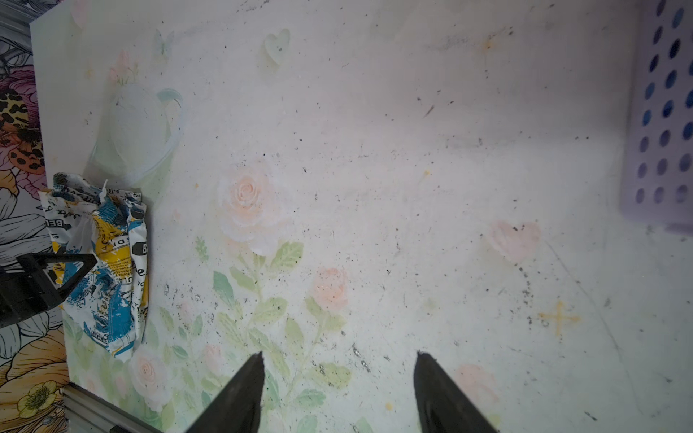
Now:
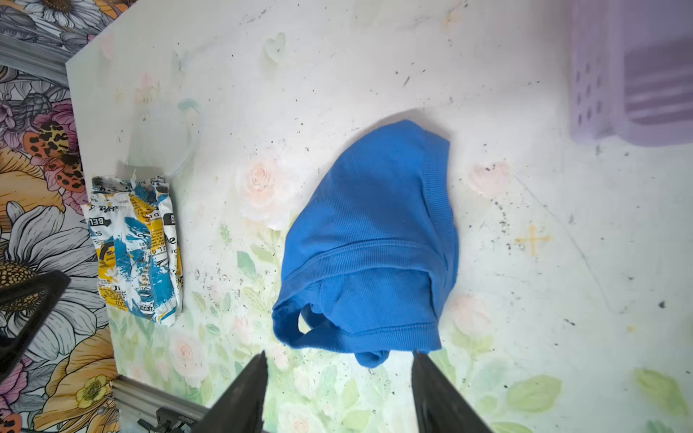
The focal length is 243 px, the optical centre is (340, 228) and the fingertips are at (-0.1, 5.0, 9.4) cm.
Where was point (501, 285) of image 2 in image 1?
[516, 361]
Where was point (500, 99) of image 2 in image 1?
[539, 150]
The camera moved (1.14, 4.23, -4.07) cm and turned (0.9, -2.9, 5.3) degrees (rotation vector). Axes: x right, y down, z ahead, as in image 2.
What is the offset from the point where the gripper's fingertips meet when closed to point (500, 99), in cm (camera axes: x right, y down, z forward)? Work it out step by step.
Same point in image 1: (539, 150)
Lens distortion: small
Corrected for the turn = (539, 150) rotated by (-0.9, 2.9, -5.3) degrees = (551, 132)
Parallax in x = 551 - 500 = 51 px
Pixels from centre = 551 - 340 = 211 px
Depth = (focal length * move right - pixels from centre * move ahead) / parallax = (243 * 1.14 - 211 * (-4.07)) / 51 = (277.02 - (-858.77)) / 51 = 1135.79 / 51 = 22.3 cm
Right of the camera ≈ 14.7 cm
Down from the camera ≈ -11.2 cm
From the fingertips = (right, down, depth) - fingertips = (14.7, -11.2, 22.3) - (-0.1, 5.0, 9.4) = (14.8, -16.2, 12.9) cm
Between the fingers? no
